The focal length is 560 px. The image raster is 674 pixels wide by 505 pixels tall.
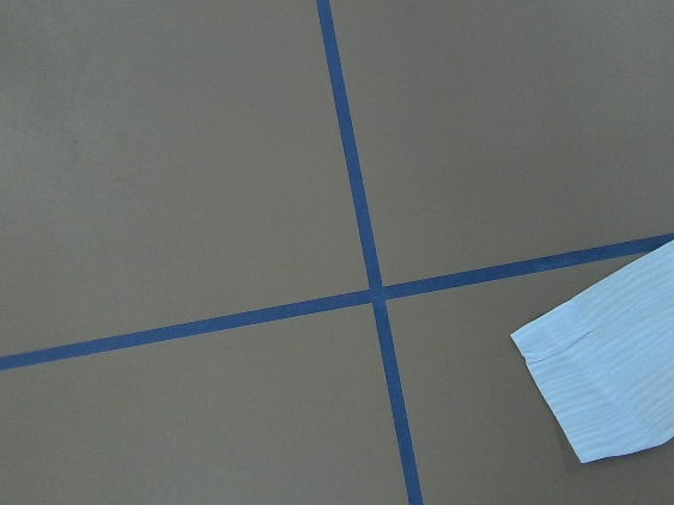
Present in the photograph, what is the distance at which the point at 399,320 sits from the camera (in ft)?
1.329

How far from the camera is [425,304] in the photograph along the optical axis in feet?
1.325

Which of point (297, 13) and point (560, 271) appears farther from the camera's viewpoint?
point (297, 13)

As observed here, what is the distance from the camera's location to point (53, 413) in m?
0.427

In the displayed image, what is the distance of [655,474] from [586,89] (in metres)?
0.278

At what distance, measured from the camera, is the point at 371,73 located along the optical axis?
1.376 feet

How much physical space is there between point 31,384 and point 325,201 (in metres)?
0.263

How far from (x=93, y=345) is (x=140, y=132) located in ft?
0.546

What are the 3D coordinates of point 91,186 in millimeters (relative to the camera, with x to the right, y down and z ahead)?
(-189, -51, 436)

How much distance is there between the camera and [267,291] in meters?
0.416

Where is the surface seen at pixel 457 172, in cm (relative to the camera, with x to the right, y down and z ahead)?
(8.9, -5.9, 40.8)

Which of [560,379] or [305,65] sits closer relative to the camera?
[560,379]

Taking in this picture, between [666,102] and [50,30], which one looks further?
[50,30]

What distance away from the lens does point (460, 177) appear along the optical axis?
0.407m

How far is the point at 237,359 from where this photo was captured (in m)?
0.415

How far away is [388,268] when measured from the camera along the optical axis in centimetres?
40.8

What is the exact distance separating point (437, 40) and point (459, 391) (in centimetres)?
26.1

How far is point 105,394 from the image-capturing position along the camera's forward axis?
0.424 m

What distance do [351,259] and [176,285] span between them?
133 mm

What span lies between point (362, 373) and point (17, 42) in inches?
14.87

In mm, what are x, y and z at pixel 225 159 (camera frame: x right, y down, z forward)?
(-85, -71, 426)
